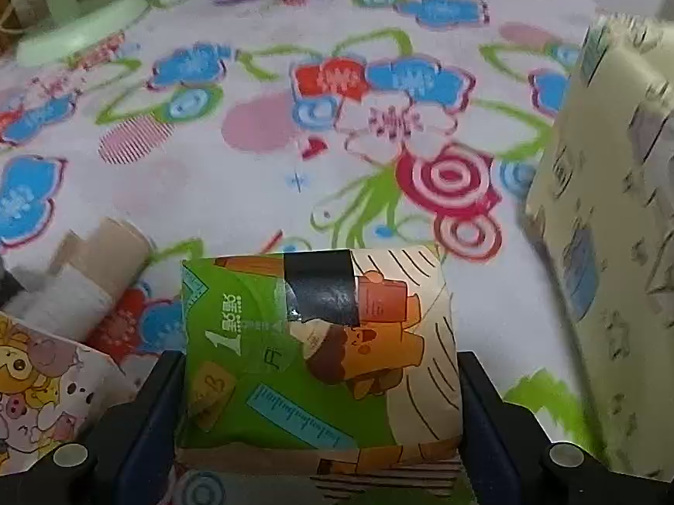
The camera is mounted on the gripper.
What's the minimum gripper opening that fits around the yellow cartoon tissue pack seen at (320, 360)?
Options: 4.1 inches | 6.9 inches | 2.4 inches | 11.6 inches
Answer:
2.4 inches
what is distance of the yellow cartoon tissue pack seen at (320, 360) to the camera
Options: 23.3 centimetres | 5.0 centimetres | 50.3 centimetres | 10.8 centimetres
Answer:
10.8 centimetres
